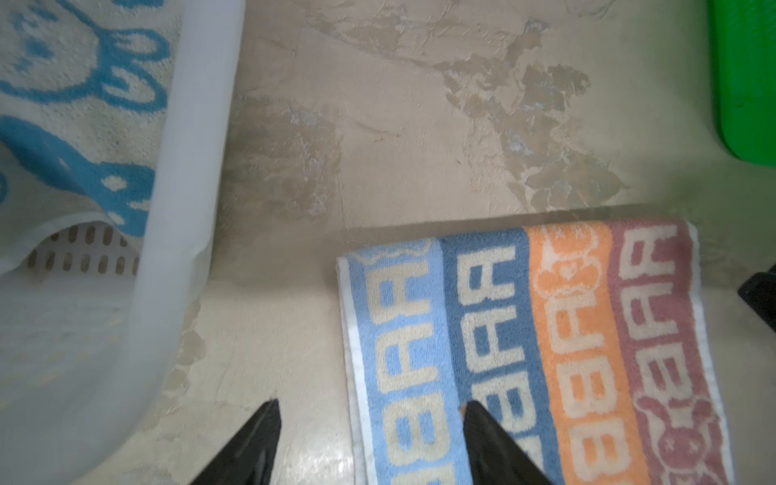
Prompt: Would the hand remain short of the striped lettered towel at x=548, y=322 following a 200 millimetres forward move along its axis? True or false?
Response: false

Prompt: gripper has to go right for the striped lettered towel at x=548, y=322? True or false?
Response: true

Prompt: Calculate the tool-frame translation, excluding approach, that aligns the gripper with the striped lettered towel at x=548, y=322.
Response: right: 127 millimetres, down: 51 millimetres

